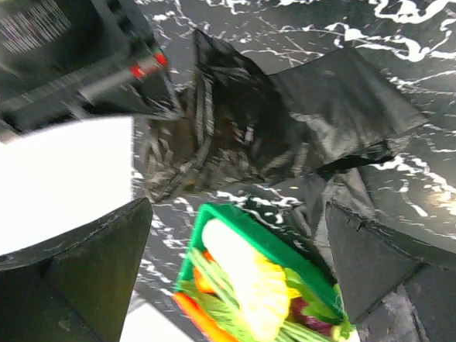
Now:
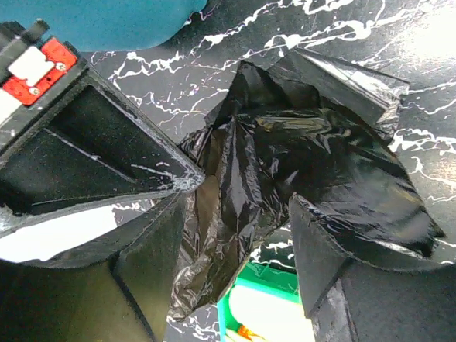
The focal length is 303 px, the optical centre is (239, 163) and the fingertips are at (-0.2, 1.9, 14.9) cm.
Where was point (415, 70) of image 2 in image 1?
[442, 109]
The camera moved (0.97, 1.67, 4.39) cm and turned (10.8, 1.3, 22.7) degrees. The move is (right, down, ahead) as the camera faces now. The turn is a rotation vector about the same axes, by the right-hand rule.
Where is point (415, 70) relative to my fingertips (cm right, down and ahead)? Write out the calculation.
Match in image 1: (442, 109)
Lens distortion: small
Corrected for the turn = (442, 109) rotated by (-10.8, -1.3, -22.7) degrees = (401, 97)
Shift in y = 97 - 70 = 27 px
Pixels from centre = 97 - 163 = -66 px
Depth = (focal length · move down - pixels from centre · move ahead) / shift = (303 · 1.67 - (-66) · 4.39) / 27 = (506.01 - (-289.74)) / 27 = 795.75 / 27 = 29.5 cm
Right of the camera ≈ 17.3 cm
Down from the camera ≈ -9.1 cm
Offset = (right, down, depth) - fingertips = (17.3, -9.1, 29.5) - (-0.2, 1.9, 14.9) = (17.5, -11.0, 14.6) cm
Would closing now pinch that exact spot? no
